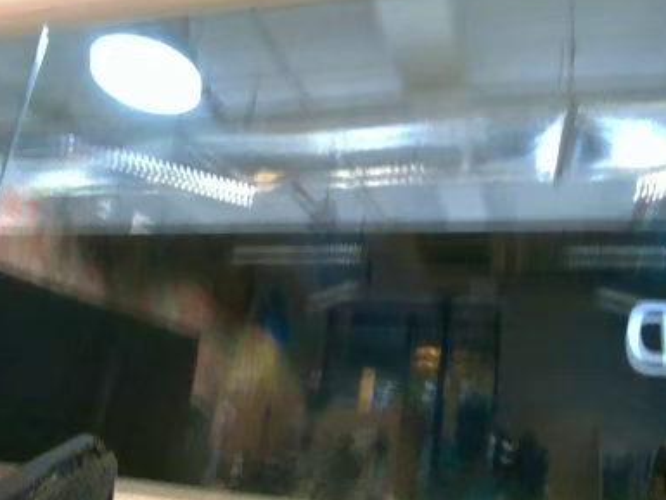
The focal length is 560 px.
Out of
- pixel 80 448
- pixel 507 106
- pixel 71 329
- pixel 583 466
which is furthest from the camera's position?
pixel 71 329

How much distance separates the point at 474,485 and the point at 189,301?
0.504 metres

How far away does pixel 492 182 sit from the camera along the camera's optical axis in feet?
2.729

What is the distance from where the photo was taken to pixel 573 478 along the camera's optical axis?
665mm

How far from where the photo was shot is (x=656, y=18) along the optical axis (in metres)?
0.682

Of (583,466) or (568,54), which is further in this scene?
(568,54)

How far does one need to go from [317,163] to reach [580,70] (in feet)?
1.368

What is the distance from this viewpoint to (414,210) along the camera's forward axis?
0.853m

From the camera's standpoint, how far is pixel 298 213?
910mm

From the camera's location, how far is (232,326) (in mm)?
868

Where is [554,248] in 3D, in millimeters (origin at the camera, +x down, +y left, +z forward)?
(-2, -317, 777)

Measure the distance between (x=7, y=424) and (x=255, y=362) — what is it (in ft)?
1.353

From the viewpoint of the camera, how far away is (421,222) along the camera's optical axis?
0.846 metres

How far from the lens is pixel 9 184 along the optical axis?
1.065 meters

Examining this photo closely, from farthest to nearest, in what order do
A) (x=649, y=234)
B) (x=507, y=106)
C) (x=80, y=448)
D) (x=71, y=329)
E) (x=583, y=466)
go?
(x=71, y=329) > (x=507, y=106) > (x=649, y=234) > (x=583, y=466) > (x=80, y=448)

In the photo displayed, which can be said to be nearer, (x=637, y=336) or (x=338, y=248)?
(x=637, y=336)

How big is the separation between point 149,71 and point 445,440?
0.704 m

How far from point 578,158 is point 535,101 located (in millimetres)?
110

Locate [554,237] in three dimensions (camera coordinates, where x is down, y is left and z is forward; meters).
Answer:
(-0.017, -0.319, 0.782)

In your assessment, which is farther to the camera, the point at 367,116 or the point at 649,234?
the point at 367,116

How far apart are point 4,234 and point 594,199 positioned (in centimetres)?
99.5

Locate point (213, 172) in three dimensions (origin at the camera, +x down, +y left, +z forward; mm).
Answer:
(-130, 196, 961)

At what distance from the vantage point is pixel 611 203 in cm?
76.5
